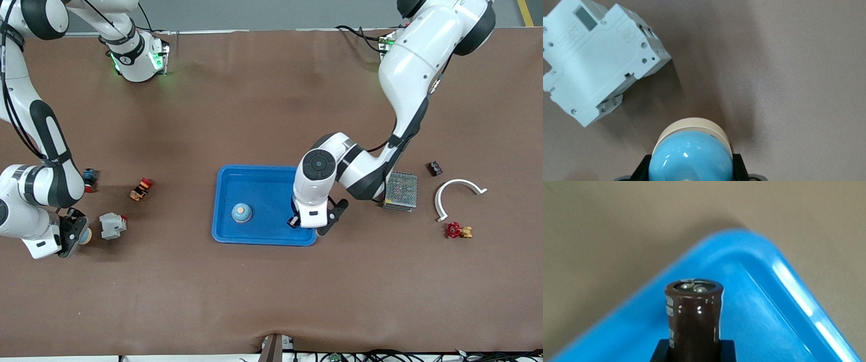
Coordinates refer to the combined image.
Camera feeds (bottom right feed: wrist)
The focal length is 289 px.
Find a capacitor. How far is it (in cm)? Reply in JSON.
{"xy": [694, 343], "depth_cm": 13.6}
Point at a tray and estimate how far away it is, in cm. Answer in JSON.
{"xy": [822, 329], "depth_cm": 19.2}
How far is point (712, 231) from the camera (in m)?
0.214
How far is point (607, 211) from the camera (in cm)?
20.7
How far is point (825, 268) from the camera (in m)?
0.223
